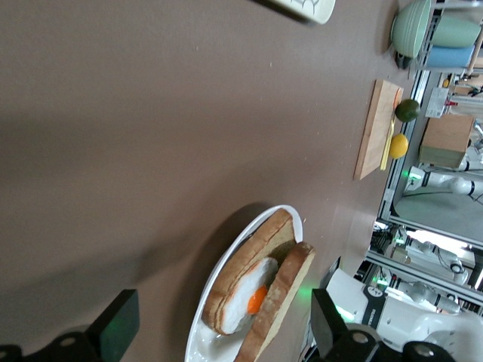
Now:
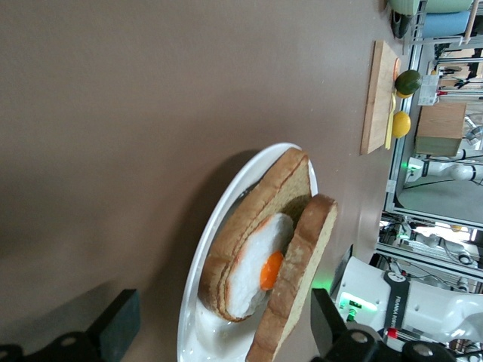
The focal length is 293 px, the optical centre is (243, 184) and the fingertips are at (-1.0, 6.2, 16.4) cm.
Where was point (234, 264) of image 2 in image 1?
[228, 297]
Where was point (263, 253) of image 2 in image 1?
[251, 289]
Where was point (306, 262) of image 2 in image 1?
[282, 300]
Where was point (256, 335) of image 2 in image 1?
[242, 347]
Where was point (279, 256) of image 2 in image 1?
[264, 290]
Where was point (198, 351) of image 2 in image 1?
[198, 356]
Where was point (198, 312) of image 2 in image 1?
[200, 329]
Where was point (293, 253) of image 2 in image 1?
[273, 292]
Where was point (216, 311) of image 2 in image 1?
[213, 329]
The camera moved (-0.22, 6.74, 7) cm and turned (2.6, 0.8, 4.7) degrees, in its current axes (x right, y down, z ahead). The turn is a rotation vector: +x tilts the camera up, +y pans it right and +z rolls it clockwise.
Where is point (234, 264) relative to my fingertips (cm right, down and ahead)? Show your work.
Same point in image 1: (228, 297)
Lens distortion: small
With the camera's turn undone = (228, 297) rotated by (-2.6, -0.8, -4.7) degrees = (234, 314)
Parallax in y = 314 − 264 = 50 px
Pixels from centre = 314 − 184 = 130 px
Depth = (focal length × move down − pixels from centre × move ahead) ÷ parallax = (293 × 6.74 − 130 × 7) ÷ 50 = (1974.82 − 910) ÷ 50 = 1064.82 ÷ 50 = 21.3 cm
Right of the camera = (x − centre x) × depth ÷ focal length = (234 − 243) × 21.3 ÷ 293 = -0.7 cm
Down from the camera = (y − centre y) × depth ÷ focal length = (264 − 184) × 21.3 ÷ 293 = 5.8 cm
Offset = (right, down, depth) − fingertips = (-0.7, 5.8, 21.3) − (-1.0, 6.2, 16.4) = (0.3, -0.4, 4.9) cm
Between the fingers? no
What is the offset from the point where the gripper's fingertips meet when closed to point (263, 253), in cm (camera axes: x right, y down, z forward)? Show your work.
Same point in image 1: (251, 289)
Lens distortion: small
With the camera's turn undone = (251, 289) rotated by (-2.6, -0.8, -4.7) degrees = (256, 303)
Parallax in y = 303 − 253 = 50 px
Pixels from centre = 303 − 184 = 119 px
Depth = (focal length × move down − pixels from centre × move ahead) ÷ parallax = (293 × 6.74 − 119 × 7) ÷ 50 = (1974.82 − 833) ÷ 50 = 1141.82 ÷ 50 = 22.8 cm
Right of the camera = (x − centre x) × depth ÷ focal length = (263 − 243) × 22.8 ÷ 293 = 1.6 cm
Down from the camera = (y − centre y) × depth ÷ focal length = (253 − 184) × 22.8 ÷ 293 = 5.4 cm
Offset = (right, down, depth) − fingertips = (1.6, 5.4, 22.8) − (-1.0, 6.2, 16.4) = (2.6, -0.8, 6.4) cm
Between the fingers? no
